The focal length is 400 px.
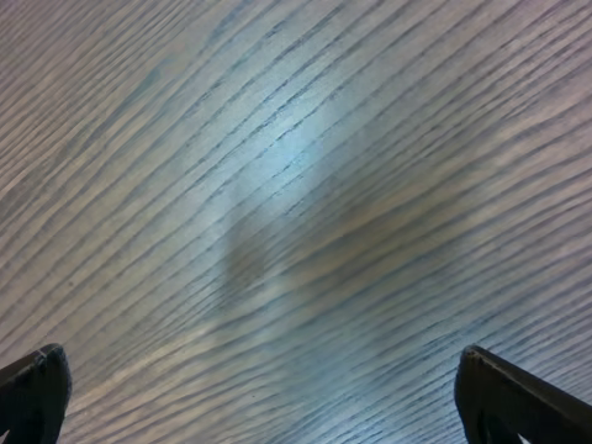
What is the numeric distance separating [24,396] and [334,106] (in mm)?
165

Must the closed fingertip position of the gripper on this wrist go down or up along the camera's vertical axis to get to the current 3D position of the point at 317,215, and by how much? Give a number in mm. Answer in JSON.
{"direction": "up", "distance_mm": 38}

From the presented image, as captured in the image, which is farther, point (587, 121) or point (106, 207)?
point (106, 207)

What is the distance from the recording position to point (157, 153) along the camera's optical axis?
7.92 inches

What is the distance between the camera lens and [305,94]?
192 mm

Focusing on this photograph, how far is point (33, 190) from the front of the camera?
0.209m

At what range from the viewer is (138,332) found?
0.703 feet

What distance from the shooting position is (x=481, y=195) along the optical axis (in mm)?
192

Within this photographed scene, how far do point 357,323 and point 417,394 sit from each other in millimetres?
47

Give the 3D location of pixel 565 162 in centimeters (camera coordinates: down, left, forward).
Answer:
(-2.7, -11.9, 18.8)

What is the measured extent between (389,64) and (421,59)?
0.047ft

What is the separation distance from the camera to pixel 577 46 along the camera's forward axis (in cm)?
18.2

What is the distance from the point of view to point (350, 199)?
19.7 cm

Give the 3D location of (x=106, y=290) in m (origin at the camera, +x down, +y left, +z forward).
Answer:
(0.038, 0.105, 0.213)

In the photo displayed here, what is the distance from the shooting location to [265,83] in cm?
19.3

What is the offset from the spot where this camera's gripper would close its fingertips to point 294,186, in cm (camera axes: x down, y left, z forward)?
(-5.2, -0.7, 10.4)

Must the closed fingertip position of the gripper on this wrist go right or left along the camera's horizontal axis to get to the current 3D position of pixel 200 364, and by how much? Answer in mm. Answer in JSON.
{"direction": "left", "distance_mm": 43}

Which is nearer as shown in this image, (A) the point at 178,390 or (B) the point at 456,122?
(B) the point at 456,122

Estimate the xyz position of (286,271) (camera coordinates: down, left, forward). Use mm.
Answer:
(25, 5, 204)

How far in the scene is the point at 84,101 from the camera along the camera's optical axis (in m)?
0.201

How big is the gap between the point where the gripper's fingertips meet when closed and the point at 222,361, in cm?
12.8

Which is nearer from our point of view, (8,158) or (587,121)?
(587,121)

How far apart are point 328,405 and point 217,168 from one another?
0.444 feet

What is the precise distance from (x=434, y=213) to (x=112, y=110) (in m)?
0.169

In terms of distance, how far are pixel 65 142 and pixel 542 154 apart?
0.234m
